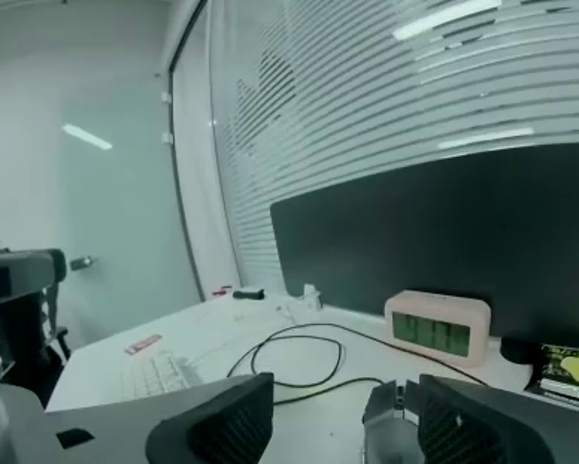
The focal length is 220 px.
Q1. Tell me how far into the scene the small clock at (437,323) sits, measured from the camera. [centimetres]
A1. ~21.4 cm.

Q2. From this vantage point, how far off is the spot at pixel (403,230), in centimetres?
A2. ~29.2 cm.

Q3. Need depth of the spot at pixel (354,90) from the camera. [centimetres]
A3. ~40.0 cm.

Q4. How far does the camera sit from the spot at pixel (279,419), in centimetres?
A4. ~19.4 cm.

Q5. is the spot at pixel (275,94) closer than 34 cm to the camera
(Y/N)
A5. N.

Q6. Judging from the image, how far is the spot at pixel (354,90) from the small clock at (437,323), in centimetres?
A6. ~43.2 cm.

